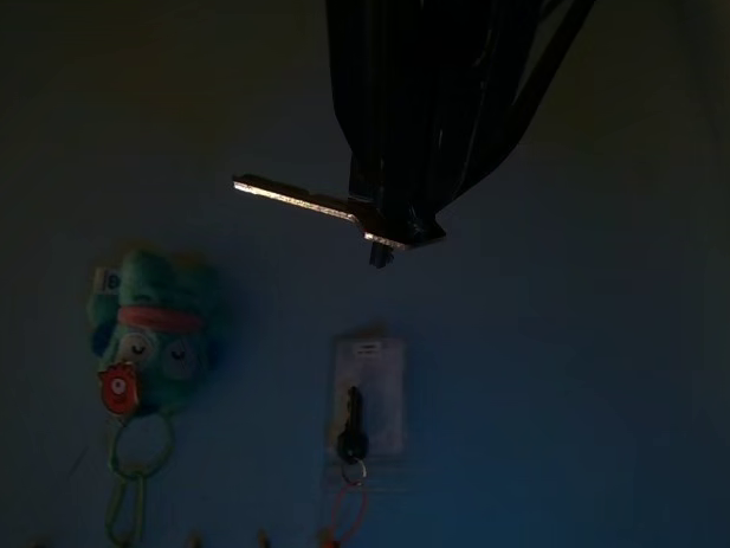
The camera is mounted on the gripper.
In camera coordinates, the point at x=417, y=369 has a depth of 0.370 m.
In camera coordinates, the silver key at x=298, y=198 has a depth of 0.123 m.
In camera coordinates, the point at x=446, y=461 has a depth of 0.354 m.
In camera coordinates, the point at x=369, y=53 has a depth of 0.073 m.
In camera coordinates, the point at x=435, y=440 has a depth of 0.356 m.
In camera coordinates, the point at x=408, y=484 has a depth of 0.338 m.
